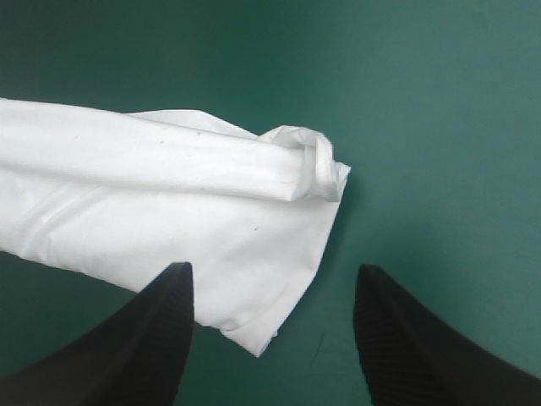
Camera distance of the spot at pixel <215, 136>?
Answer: ~0.313 m
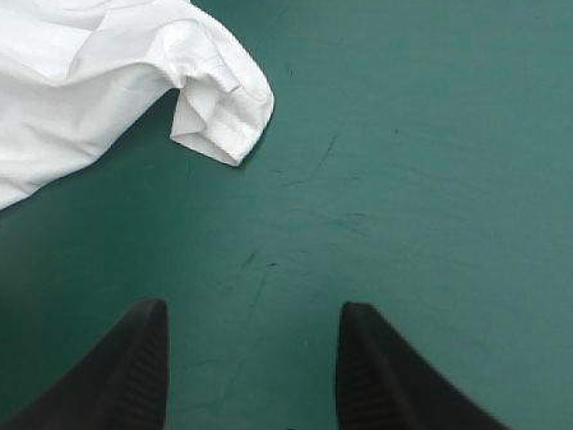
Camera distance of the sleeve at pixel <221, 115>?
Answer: ~0.376 m
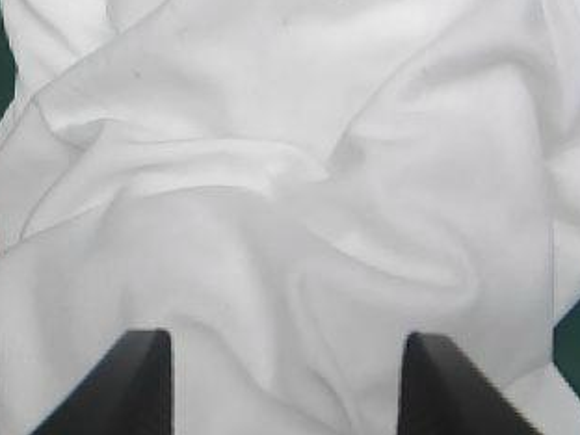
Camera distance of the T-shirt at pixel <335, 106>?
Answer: ~0.257 m
